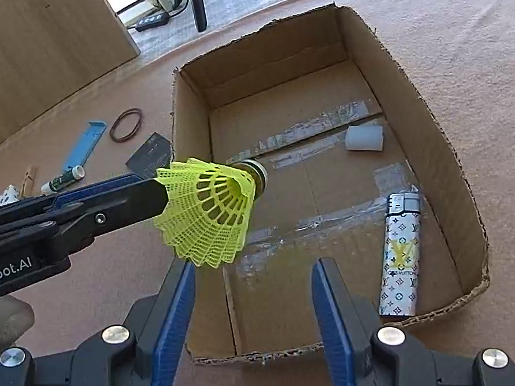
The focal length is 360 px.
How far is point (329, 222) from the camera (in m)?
0.252
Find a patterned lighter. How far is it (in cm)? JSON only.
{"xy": [401, 258], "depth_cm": 20.5}
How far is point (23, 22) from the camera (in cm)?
45.1
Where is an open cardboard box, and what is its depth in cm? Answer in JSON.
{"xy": [431, 126], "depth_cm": 19.7}
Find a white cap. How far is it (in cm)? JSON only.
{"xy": [365, 139], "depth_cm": 26.5}
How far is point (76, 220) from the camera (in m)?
0.133
